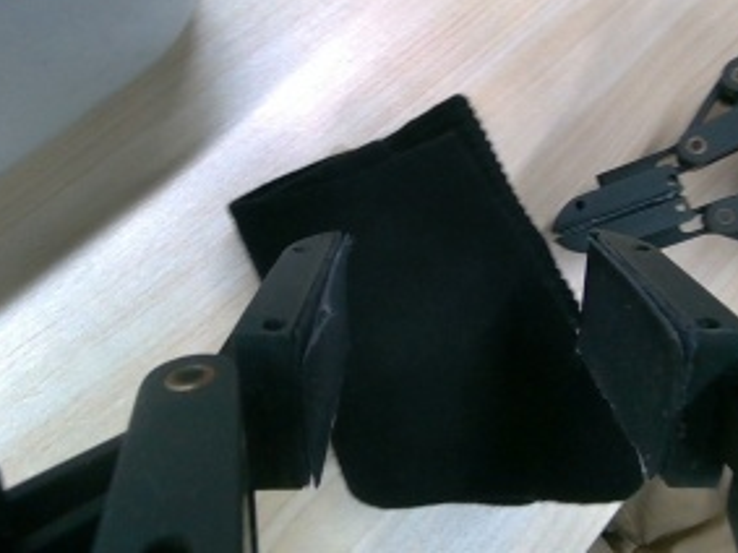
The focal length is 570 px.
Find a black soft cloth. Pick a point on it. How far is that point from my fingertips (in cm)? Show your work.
Where the fingertips would meet: at (463, 272), depth ≈ 11.2 cm
Black soft cloth: at (475, 423), depth ≈ 16.8 cm
Ahead = object depth - fingertip depth = 16.8 - 11.2 = 5.6 cm
Right of the fingertips ≈ 0.9 cm
Down from the fingertips ≈ 4.8 cm
Total distance = √(ahead² + right² + down²) = √(5.6² + 0.9² + 4.8²) = 7.4 cm
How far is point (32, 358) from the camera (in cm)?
14.3
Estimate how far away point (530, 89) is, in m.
0.20
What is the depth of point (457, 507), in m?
0.18
